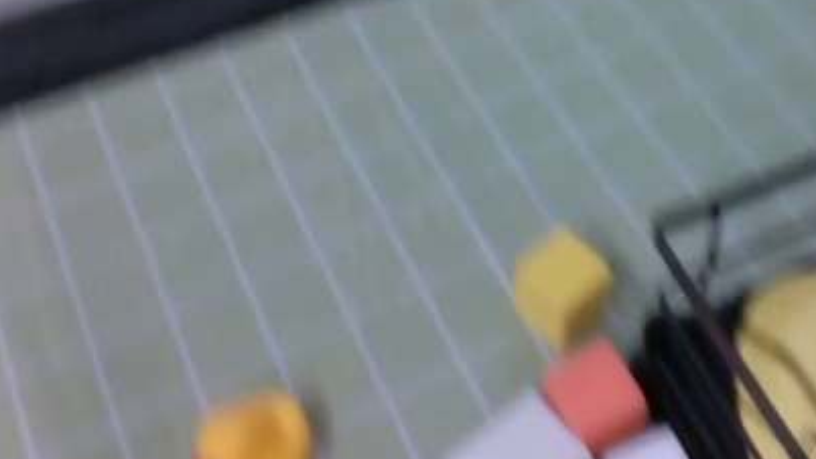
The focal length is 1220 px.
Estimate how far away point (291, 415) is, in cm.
54.9
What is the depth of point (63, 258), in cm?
60.8
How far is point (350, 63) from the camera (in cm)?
68.1
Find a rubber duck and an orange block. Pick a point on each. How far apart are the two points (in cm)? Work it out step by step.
Rubber duck: at (256, 439), depth ≈ 53.9 cm
Orange block: at (591, 388), depth ≈ 53.6 cm
Offset in the image plane ≈ 14.9 cm
Depth offset = 53.9 - 53.6 = 0.3 cm
Straight-line distance = sqrt(offset in the image plane^2 + depth offset^2) = sqrt(14.9^2 + 0.3^2) = 14.9 cm
